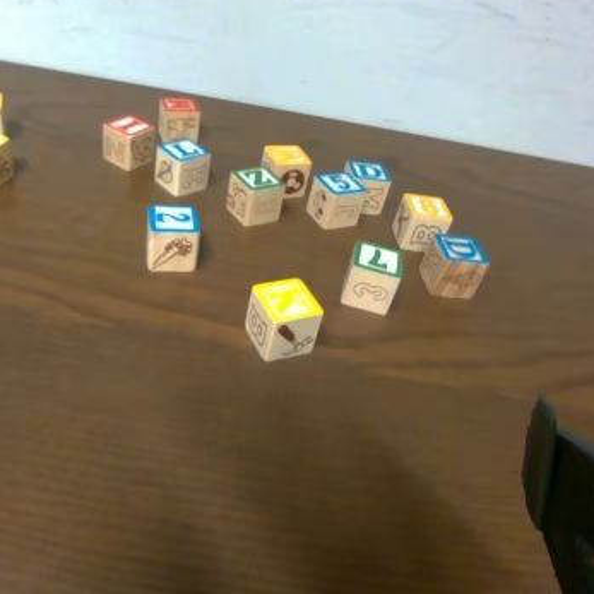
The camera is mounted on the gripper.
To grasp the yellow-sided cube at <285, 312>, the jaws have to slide right.
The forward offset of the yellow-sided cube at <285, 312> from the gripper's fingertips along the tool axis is 18.7cm.
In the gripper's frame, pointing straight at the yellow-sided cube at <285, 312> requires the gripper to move down.
